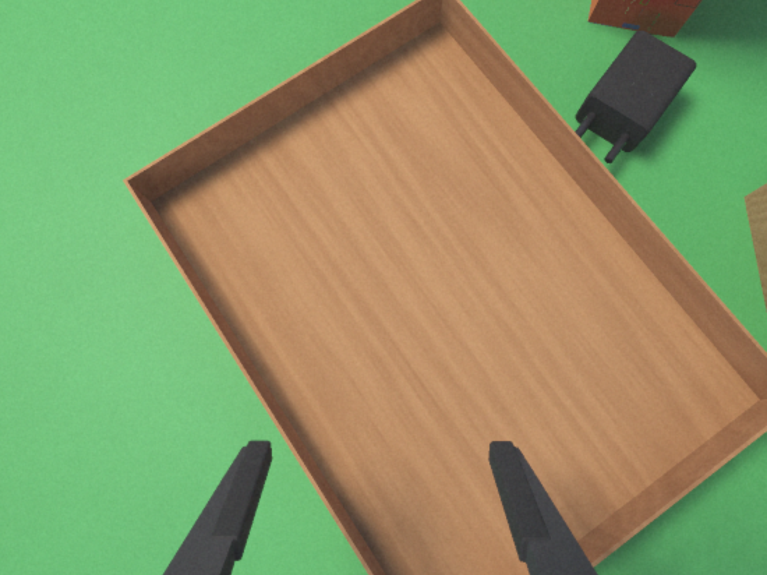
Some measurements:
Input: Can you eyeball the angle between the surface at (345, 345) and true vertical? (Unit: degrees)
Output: 90°
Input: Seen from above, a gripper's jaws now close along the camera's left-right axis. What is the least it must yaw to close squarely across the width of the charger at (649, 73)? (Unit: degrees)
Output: 41°
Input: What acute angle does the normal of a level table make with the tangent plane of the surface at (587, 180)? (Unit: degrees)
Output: 0°
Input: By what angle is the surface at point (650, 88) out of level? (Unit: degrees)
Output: 0°
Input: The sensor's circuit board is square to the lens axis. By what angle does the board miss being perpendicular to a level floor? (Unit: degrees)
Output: 76°
